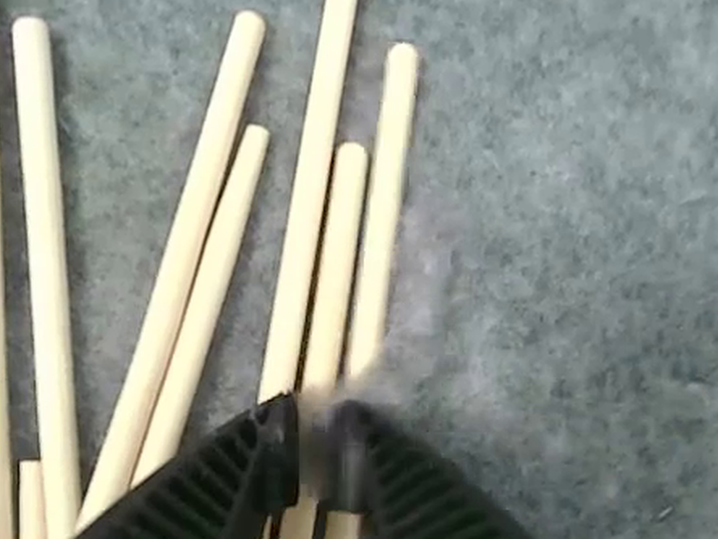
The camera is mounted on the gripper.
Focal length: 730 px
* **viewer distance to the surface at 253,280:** 143 millimeters.
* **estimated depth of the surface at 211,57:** 148 millimeters.
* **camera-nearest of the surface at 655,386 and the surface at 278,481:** The surface at 278,481.
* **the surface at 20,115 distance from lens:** 137 millimeters.
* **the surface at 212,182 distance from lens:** 141 millimeters.
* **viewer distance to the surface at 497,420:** 147 millimeters.
